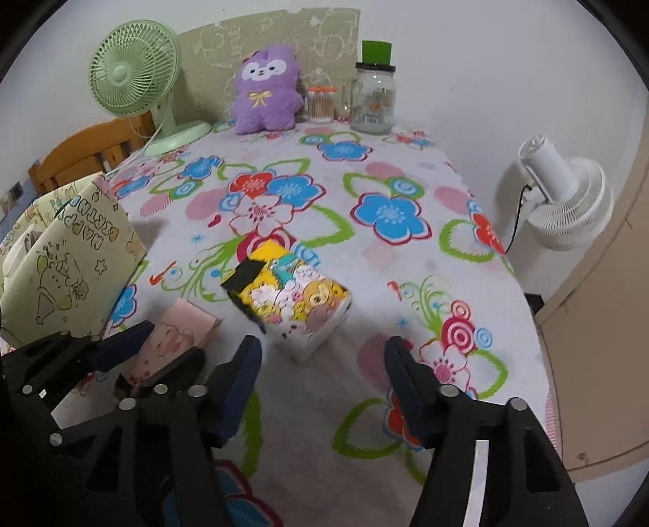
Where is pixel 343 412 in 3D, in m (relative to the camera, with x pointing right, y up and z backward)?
(0.011, -0.082, -0.122)

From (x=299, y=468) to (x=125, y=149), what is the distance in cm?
90.5

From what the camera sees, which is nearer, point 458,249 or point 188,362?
point 188,362

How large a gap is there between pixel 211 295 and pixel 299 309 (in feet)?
0.259

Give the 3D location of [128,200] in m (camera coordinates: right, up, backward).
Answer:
(-0.300, 0.103, -0.291)

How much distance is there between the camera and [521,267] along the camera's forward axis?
0.824m

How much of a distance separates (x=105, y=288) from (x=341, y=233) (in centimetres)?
21.3

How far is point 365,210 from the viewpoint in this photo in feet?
0.810

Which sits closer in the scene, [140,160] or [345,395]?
[345,395]

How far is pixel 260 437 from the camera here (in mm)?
110

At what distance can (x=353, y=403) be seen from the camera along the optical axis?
12.5 cm

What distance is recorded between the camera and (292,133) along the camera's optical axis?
0.422m

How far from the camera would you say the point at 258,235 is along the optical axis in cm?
22.0

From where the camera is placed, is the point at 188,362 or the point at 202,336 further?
the point at 202,336

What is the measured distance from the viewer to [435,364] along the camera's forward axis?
0.140m

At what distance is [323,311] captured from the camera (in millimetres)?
141

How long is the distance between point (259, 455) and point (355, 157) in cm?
35.7
